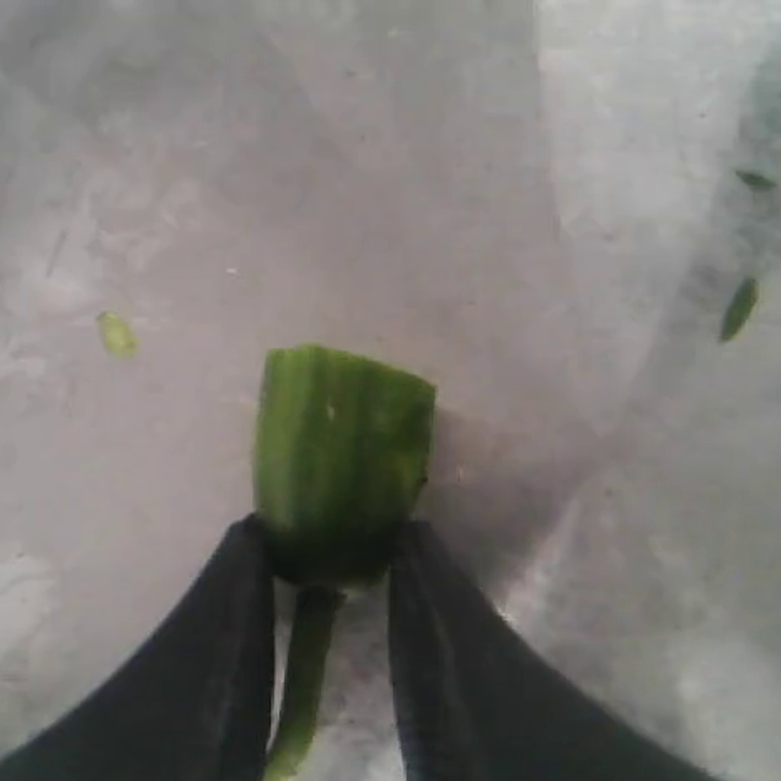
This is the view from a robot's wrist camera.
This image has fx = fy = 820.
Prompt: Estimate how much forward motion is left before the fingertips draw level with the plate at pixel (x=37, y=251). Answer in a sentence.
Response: Along where the gripper points, the separation between its tips and the plate at pixel (x=37, y=251) is 44 millimeters.

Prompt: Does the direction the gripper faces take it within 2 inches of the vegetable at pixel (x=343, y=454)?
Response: Yep

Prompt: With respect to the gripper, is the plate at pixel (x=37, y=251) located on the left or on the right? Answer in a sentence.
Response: To grasp the plate at pixel (x=37, y=251), the jaws have to slide left.

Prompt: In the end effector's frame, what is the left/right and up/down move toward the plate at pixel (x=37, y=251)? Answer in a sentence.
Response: The in-plane displacement from the gripper axis to the plate at pixel (x=37, y=251) amounts to 52 millimeters left and 39 millimeters up.

